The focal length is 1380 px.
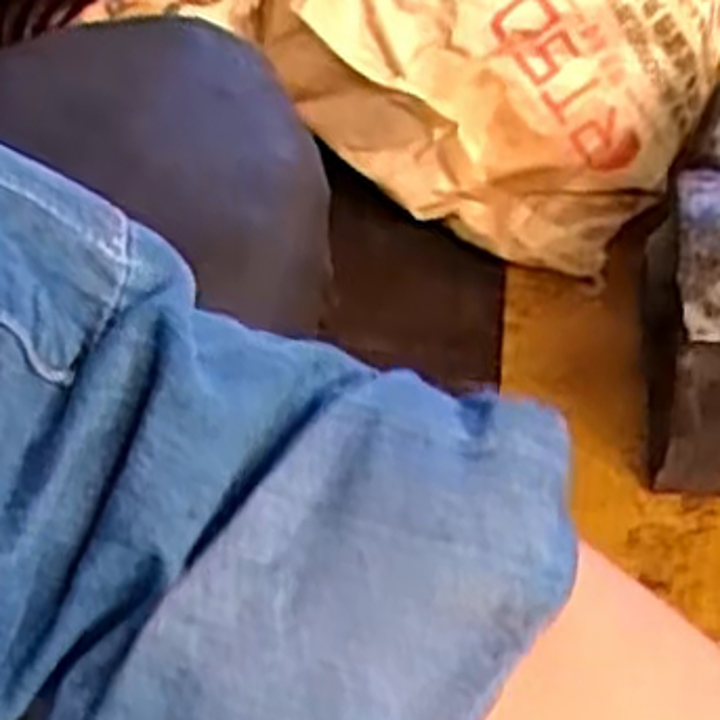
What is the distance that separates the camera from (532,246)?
1.204 m

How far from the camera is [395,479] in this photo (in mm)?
264

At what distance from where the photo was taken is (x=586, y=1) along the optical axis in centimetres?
123.2

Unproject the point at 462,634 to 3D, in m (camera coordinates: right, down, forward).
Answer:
(0.019, 0.050, 0.246)

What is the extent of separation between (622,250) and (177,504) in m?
0.951

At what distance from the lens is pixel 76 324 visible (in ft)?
0.901

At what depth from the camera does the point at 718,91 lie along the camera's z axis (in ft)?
3.464

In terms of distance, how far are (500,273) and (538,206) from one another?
0.070 meters

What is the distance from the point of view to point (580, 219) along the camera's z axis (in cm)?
121.7

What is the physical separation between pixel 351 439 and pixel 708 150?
0.835 metres

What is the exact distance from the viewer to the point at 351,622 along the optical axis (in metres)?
0.251

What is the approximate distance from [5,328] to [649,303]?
747 mm

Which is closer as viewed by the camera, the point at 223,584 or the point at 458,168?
the point at 223,584

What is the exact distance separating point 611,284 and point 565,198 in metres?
0.109

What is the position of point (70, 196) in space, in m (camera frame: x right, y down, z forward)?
(-0.058, -0.033, 0.281)

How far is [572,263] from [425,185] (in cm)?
15.1

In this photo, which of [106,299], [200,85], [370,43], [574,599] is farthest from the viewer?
[370,43]

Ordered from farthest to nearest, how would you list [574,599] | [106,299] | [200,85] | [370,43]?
[370,43], [200,85], [106,299], [574,599]

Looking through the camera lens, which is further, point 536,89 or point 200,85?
point 536,89

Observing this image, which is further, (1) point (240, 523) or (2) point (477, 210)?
(2) point (477, 210)

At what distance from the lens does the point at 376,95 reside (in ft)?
3.969

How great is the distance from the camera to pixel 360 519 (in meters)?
0.259

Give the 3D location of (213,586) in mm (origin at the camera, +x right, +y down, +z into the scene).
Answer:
(-27, 42, 256)
